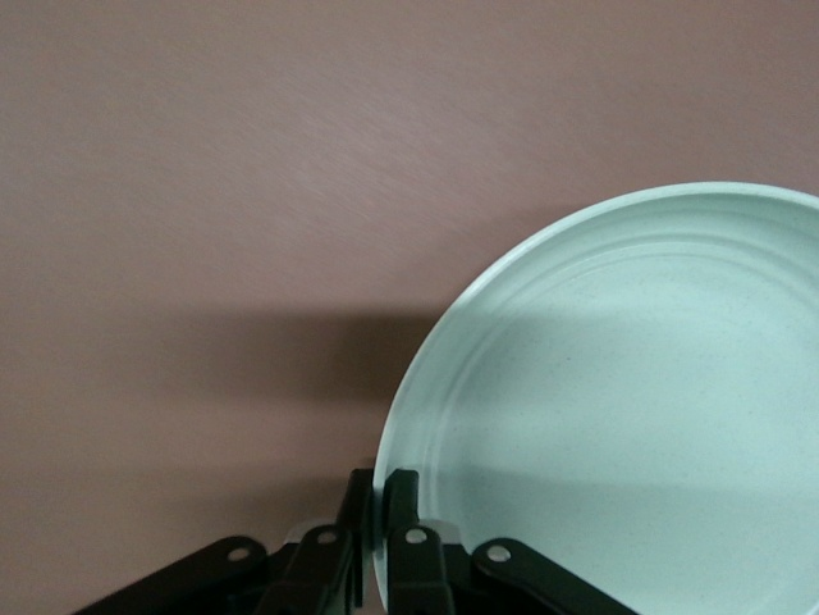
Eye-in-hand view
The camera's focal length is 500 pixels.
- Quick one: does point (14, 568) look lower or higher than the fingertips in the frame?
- Lower
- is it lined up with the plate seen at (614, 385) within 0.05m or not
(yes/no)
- No
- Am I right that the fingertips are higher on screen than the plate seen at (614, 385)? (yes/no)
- No
